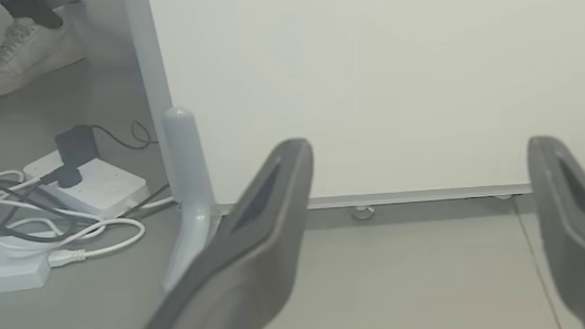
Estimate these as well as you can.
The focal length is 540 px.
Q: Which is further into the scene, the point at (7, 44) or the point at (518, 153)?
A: the point at (7, 44)
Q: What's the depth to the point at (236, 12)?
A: 26.6 inches
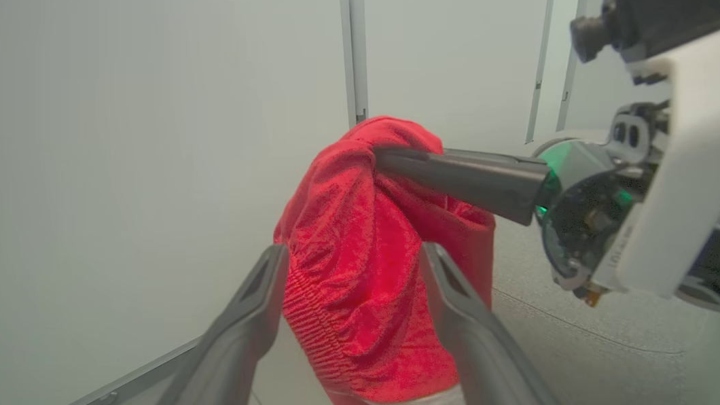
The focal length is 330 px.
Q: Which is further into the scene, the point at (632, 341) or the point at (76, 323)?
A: the point at (76, 323)
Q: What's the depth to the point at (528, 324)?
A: 16.3 inches
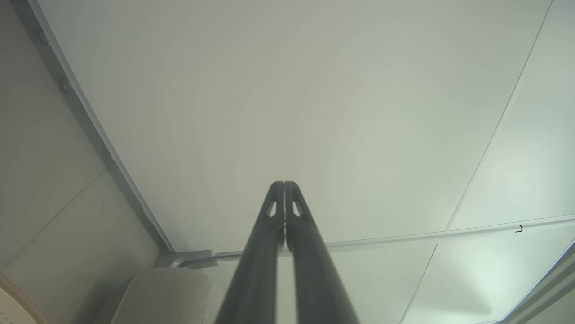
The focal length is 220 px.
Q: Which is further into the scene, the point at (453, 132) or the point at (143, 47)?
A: the point at (453, 132)
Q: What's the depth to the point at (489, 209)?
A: 33.9 inches
